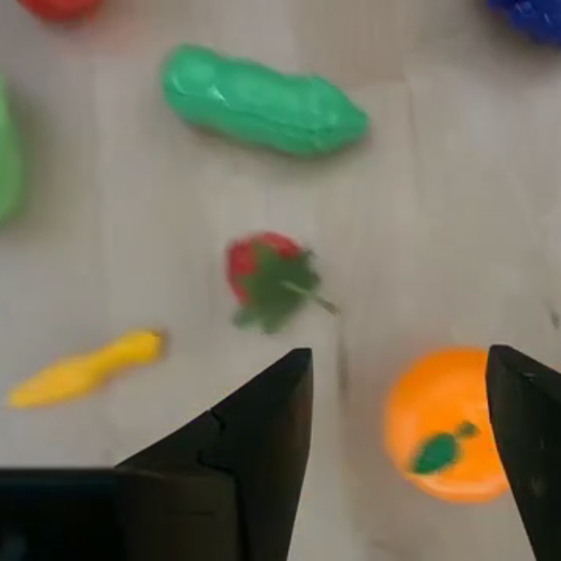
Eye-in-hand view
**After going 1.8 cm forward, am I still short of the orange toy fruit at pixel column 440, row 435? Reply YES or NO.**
YES

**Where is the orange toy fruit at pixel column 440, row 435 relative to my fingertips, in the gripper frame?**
right 2.0 cm / down 4.3 cm / forward 3.7 cm

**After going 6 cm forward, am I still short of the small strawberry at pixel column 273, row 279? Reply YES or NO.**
YES

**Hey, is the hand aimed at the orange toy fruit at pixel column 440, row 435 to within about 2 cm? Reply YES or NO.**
NO

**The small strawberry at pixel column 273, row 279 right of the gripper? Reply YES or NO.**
NO

